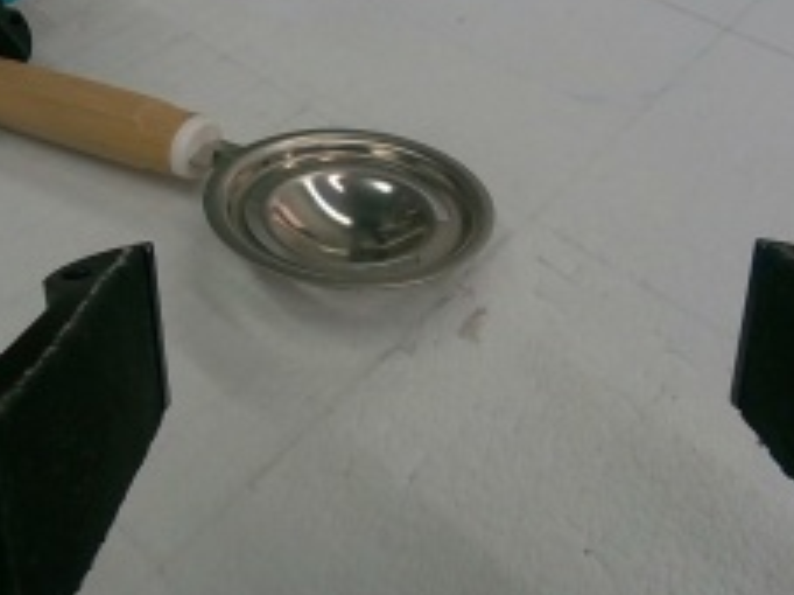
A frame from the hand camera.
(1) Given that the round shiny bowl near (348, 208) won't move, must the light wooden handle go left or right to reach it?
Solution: right
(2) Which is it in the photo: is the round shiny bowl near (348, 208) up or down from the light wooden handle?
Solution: down
